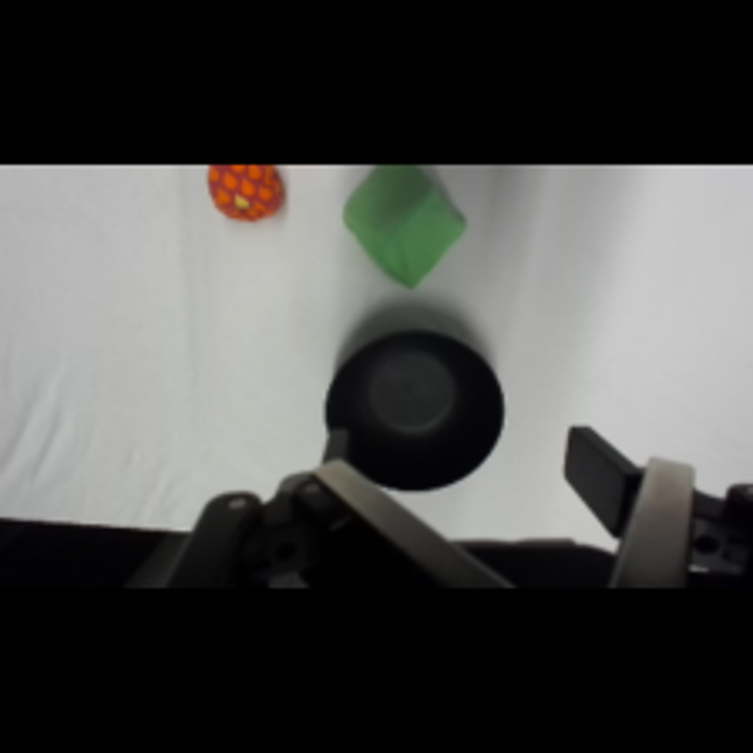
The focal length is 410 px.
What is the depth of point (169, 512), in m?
0.521
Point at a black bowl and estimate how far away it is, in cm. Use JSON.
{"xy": [421, 411], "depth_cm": 46.3}
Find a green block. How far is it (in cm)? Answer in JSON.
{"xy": [398, 216], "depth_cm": 35.6}
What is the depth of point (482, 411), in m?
0.431
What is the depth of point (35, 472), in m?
0.502
